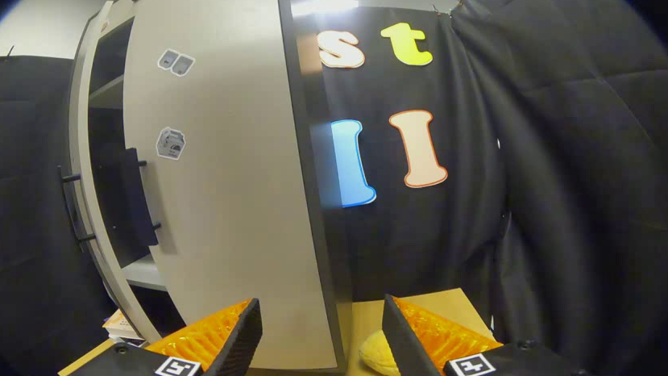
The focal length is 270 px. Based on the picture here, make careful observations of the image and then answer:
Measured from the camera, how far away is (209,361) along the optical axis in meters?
0.07

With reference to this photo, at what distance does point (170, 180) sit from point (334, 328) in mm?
333

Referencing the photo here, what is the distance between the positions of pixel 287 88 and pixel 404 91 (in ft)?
2.40

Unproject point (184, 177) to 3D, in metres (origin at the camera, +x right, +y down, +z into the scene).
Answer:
(-0.182, -0.016, 0.276)

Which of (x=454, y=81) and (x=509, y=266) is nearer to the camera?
(x=509, y=266)

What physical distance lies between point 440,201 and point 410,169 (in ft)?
0.57

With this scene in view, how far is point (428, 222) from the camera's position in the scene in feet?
2.85

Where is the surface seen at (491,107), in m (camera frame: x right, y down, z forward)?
(0.592, -0.340, 0.784)

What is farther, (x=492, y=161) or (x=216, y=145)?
(x=492, y=161)

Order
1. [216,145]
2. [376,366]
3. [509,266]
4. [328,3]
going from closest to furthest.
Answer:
[216,145]
[376,366]
[509,266]
[328,3]

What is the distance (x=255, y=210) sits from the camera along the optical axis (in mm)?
294

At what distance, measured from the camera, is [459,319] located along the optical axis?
598 millimetres

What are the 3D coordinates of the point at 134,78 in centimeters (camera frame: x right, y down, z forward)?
(-27.0, -17.4, 24.1)

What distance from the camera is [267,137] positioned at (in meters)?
0.28

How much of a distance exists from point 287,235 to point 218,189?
105 millimetres

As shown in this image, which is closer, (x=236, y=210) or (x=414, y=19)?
(x=236, y=210)

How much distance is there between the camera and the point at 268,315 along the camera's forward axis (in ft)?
1.05

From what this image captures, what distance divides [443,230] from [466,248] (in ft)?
0.41

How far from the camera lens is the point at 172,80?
0.824ft

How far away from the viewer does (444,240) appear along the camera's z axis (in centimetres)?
88.1

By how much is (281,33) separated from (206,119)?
15.3 cm

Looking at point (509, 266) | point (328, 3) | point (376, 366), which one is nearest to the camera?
point (376, 366)

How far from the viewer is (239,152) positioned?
0.28 metres
